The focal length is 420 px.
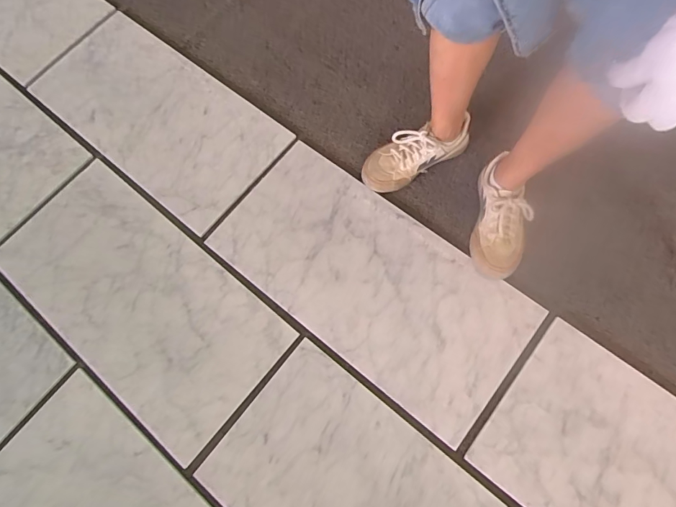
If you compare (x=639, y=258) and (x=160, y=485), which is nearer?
(x=160, y=485)

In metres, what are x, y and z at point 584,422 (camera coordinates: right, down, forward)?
(0.419, 0.288, 0.729)

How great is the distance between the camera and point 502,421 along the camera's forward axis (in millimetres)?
731

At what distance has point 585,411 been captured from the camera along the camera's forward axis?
2.408 feet

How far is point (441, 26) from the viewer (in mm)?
531

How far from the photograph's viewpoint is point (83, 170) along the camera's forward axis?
0.913 meters

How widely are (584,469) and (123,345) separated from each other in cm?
85.2

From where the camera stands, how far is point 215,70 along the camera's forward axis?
3.198ft

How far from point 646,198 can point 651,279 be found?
0.175 meters

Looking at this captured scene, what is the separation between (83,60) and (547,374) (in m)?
1.226

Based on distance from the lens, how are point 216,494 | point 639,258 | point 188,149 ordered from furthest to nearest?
point 188,149, point 639,258, point 216,494

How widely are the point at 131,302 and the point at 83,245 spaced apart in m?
0.172

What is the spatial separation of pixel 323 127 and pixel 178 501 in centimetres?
78.4

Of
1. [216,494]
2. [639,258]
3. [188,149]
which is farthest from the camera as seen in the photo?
[188,149]

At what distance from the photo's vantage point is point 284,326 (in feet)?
2.620

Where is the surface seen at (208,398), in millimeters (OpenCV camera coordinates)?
(-241, 269, 764)

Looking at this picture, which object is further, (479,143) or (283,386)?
(479,143)

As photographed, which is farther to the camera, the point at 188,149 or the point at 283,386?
the point at 188,149

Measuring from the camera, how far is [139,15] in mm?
1040

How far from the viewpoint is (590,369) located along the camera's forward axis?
748 millimetres

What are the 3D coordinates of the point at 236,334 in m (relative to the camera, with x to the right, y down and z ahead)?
(-0.197, 0.156, 0.796)

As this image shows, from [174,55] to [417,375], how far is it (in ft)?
2.990

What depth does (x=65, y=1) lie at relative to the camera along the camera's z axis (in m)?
1.050
